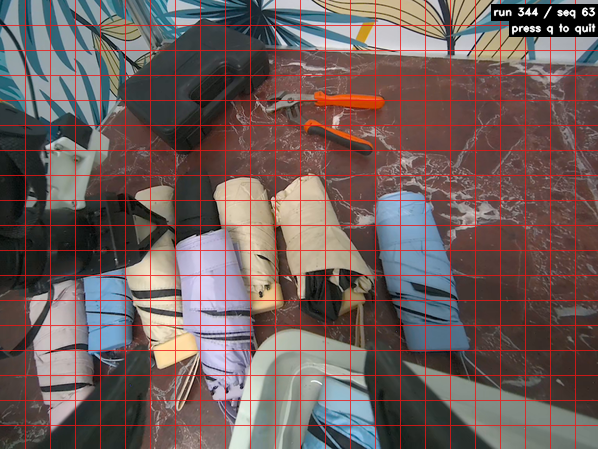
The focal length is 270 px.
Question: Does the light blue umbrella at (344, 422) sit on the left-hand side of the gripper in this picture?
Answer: No.

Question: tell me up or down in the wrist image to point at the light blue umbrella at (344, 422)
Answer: I'd say down.

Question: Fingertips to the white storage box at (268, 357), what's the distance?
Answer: That's about 0.095m.

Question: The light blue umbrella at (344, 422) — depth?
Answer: The light blue umbrella at (344, 422) sits about 0.236m away.

